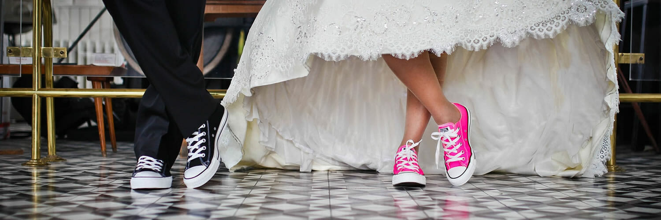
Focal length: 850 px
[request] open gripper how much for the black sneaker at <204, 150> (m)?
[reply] 0.11
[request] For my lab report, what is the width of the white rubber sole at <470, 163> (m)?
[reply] 0.09
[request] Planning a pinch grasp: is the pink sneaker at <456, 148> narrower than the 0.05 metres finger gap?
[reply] no
